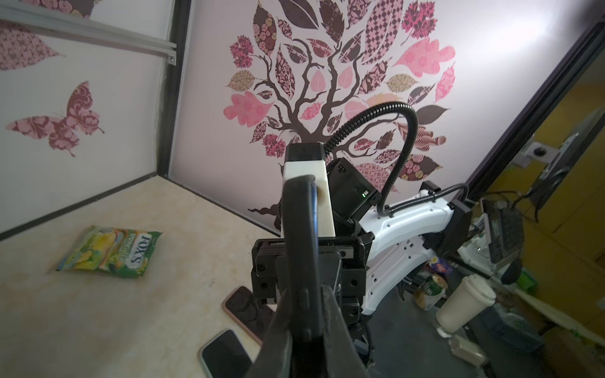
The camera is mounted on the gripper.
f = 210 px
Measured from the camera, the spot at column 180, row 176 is 0.870 meters away.
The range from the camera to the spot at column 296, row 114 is 0.695 meters.
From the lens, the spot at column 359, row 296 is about 0.192 meters away.
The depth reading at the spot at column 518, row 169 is 0.595 meters.
